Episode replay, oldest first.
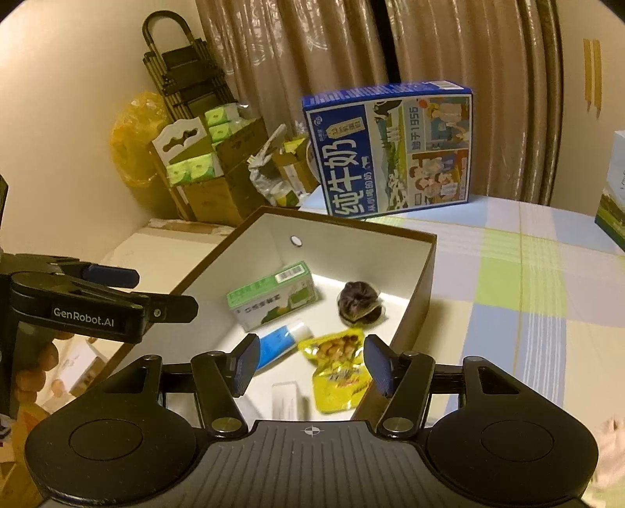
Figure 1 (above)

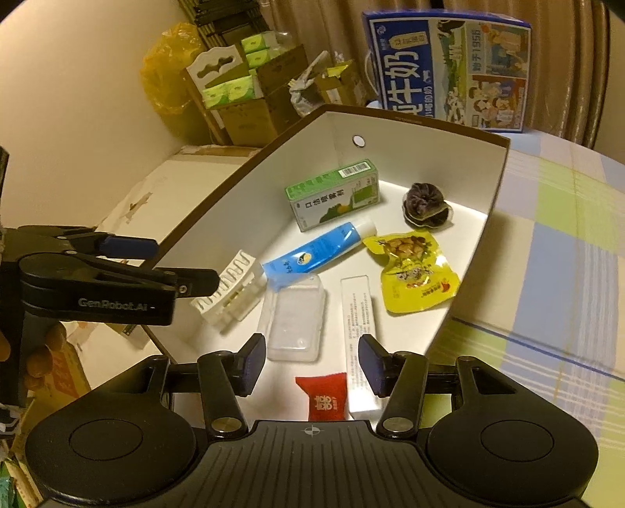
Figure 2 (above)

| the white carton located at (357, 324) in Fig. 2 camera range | 24 cm |
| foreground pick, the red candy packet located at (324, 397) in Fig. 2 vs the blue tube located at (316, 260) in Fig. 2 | the red candy packet |
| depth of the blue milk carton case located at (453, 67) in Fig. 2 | 33 cm |
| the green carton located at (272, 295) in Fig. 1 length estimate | 11 cm |
